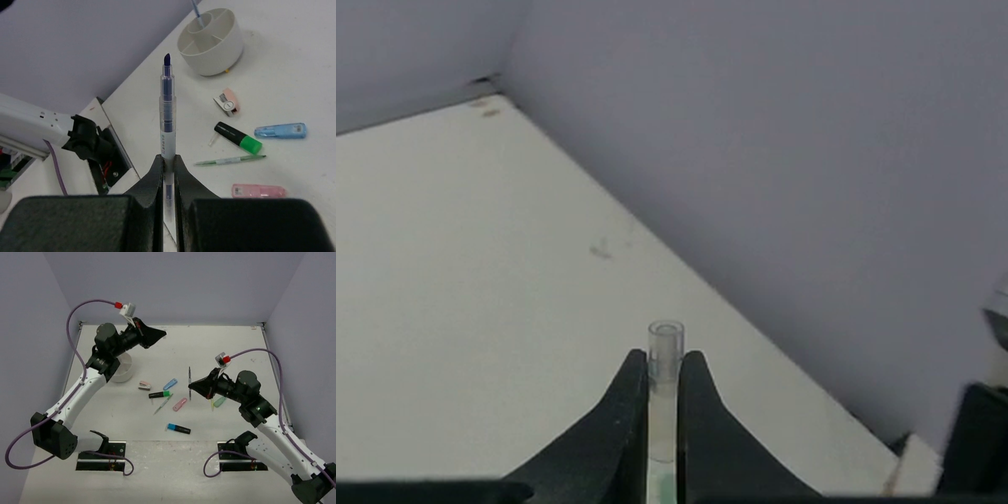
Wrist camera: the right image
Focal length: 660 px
**For this image, determine the depth of pixel column 529, row 116. Round it.**
Around 93 centimetres

**Find the distance between pixel column 816, row 309 and the camera. Round it.**
Around 83 centimetres

**Looking at this photo, what's the depth of pixel column 650, row 71? Round it.**
Around 83 centimetres

**For my depth test, please say which of pixel column 617, row 24 and pixel column 564, row 316 is the farther object.**
Pixel column 617, row 24

**Depth to pixel column 995, row 66, please. Round it.**
Around 65 centimetres

